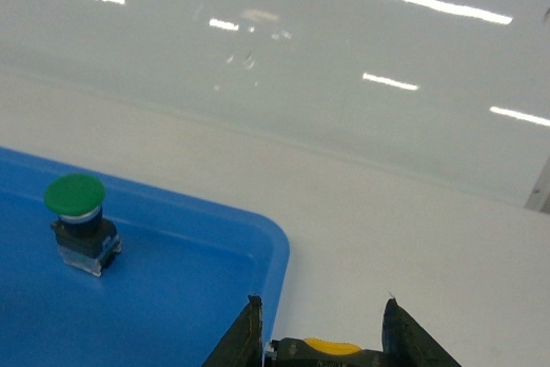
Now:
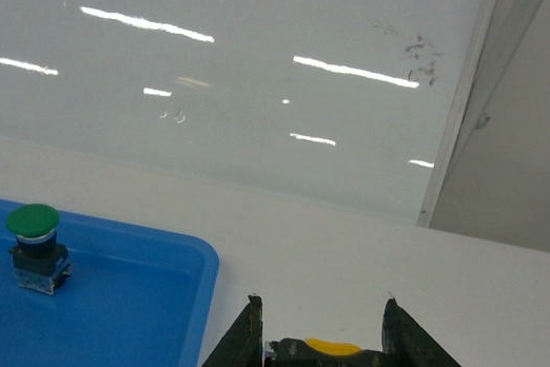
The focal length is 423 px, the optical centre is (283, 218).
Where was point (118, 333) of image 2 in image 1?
[170, 329]
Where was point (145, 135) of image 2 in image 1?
[209, 82]
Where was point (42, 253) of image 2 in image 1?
[86, 232]
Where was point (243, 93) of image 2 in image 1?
[326, 32]
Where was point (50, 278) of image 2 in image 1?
[96, 260]
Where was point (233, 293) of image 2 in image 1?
[305, 284]
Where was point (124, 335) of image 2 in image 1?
[177, 332]
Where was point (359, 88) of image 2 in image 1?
[475, 27]
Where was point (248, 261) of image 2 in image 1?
[322, 243]
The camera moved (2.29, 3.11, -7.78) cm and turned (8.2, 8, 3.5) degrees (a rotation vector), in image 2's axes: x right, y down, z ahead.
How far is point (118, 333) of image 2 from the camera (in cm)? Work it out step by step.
In image 1: (170, 329)
Lens distortion: small
With the camera's turn undone = (170, 329) rotated by (-8.2, -8, -3.5) degrees = (106, 414)
Disparity in y = 414 - 333 = 81 px
Pixels from centre = 414 - 218 = 196 px
Depth = (focal length · move down - pixels from centre · move ahead) / disparity = (423 · 3.11 - 196 · (-7.78)) / 81 = (1315.53 - (-1524.88)) / 81 = 2840.41 / 81 = 35.1 cm
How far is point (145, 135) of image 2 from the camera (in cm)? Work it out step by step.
In image 1: (209, 82)
Lens distortion: small
With the camera's turn undone = (209, 82) rotated by (-8.2, -8, -3.5) degrees = (143, 149)
Disparity in y = 149 - 135 = 14 px
Pixels from centre = 149 - 218 = -69 px
Depth = (focal length · move down - pixels from centre · move ahead) / disparity = (423 · 3.11 - (-69) · (-7.78)) / 14 = (1315.53 - 536.82) / 14 = 778.71 / 14 = 55.6 cm
